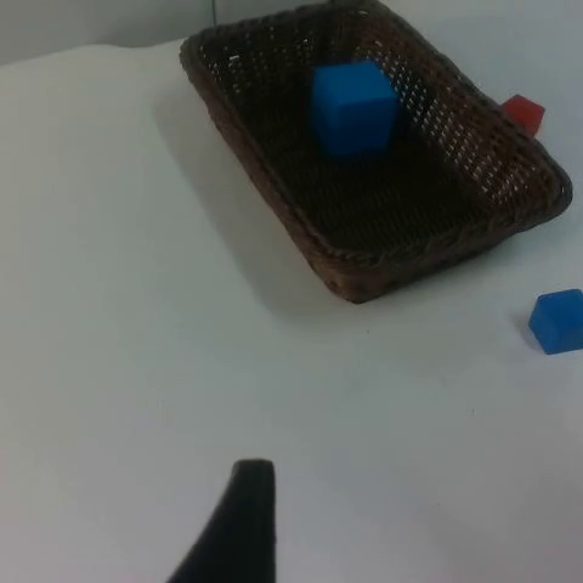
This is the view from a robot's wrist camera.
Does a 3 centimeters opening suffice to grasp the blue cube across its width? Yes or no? No.
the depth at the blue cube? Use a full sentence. The z-distance from the camera to the blue cube is 56.2 centimeters.
